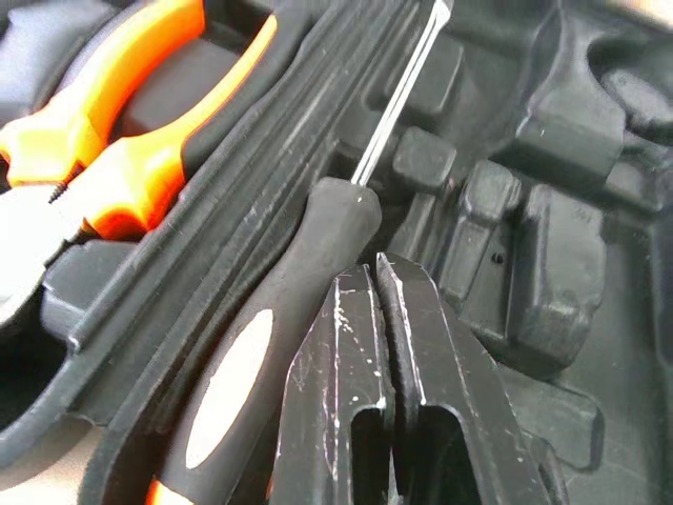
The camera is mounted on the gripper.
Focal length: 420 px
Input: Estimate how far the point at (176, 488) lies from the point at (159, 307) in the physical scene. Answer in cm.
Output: approximately 3.4 cm
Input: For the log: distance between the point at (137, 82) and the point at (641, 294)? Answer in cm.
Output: approximately 16.8 cm
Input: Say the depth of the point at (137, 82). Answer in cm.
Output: approximately 12.0 cm
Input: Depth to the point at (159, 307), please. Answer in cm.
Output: approximately 8.3 cm
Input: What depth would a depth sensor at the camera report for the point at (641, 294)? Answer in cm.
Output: approximately 13.0 cm
